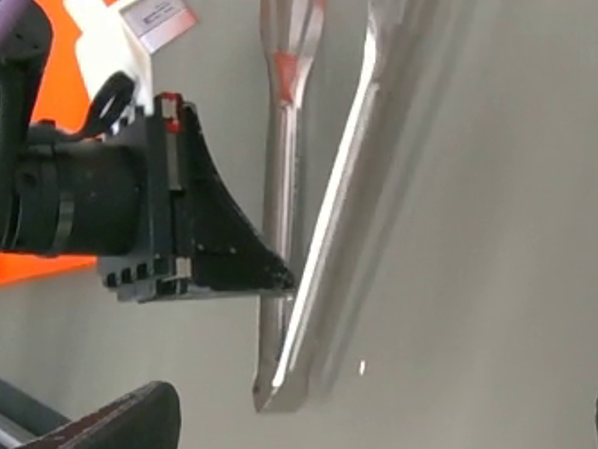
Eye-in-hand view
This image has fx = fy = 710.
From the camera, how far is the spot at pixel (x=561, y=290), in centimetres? 33.2
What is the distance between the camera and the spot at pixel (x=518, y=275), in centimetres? 34.8
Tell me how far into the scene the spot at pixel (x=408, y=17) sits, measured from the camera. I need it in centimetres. 42.3
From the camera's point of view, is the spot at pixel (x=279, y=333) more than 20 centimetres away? Yes
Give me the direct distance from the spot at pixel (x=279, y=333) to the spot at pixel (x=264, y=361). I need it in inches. 0.8
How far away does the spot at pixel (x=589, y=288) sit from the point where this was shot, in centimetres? 32.3
